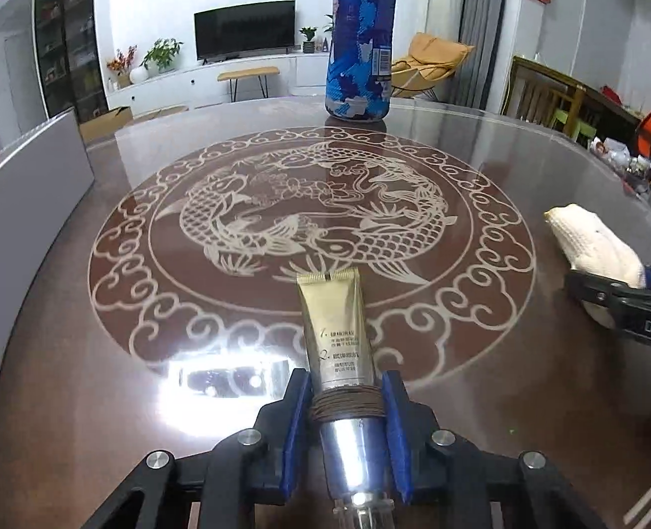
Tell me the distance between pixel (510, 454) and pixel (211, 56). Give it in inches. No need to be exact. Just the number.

124

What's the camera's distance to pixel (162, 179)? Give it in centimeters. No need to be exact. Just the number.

27

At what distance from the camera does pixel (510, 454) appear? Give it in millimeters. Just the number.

97

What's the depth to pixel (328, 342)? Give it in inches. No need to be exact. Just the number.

5

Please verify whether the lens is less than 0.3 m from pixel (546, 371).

yes

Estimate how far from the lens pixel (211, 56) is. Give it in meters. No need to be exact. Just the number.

2.21

